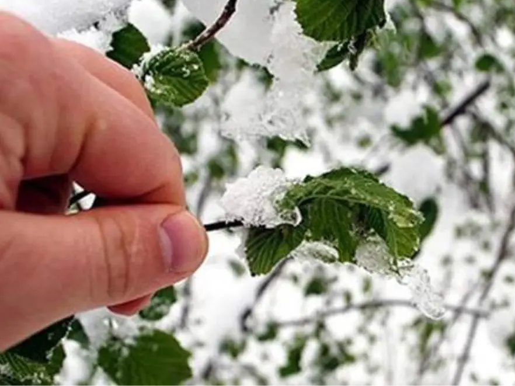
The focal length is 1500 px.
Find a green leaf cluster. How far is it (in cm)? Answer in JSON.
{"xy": [337, 218], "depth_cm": 42.2}
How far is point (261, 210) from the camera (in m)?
0.42
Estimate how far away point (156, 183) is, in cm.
37.3
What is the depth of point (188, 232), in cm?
36.5
